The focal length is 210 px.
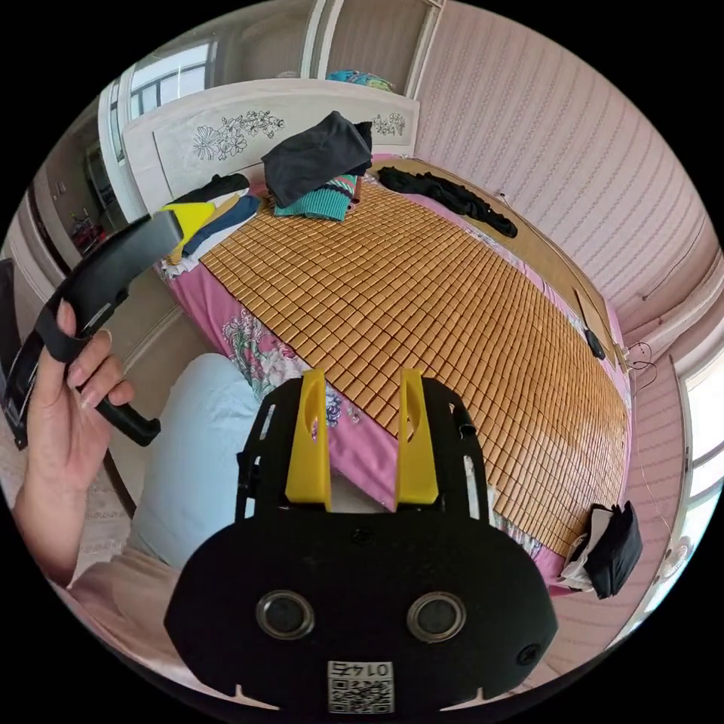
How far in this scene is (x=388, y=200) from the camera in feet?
2.324

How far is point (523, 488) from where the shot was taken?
0.338 meters

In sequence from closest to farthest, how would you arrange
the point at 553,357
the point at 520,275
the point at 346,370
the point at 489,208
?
1. the point at 346,370
2. the point at 553,357
3. the point at 520,275
4. the point at 489,208

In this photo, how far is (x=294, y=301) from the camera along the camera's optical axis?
437 millimetres

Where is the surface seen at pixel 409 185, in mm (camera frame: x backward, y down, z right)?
(-761, -853, 222)

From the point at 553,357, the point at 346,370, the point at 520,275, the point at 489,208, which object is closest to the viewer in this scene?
the point at 346,370

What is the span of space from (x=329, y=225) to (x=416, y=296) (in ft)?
1.186

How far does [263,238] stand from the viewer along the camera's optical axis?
0.512m

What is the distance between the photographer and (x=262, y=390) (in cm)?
37.5

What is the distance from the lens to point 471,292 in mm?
545

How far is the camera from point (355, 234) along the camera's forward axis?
0.565m

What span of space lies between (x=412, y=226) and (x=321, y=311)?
0.504 metres

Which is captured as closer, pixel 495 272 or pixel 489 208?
pixel 495 272

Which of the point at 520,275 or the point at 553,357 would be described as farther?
the point at 520,275

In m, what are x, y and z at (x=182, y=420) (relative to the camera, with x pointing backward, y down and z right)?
(-0.234, 0.076, -0.260)

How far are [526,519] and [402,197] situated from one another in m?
1.189

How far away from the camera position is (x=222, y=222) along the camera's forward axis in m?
0.464

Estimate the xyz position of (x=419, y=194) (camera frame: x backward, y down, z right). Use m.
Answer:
(-0.798, -0.828, 0.274)

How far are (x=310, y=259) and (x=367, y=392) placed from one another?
14.38 inches

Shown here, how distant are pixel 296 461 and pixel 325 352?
0.337m

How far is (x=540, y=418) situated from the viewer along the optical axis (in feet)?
1.357

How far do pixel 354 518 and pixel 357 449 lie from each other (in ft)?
1.041

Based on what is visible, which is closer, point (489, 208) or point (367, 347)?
point (367, 347)
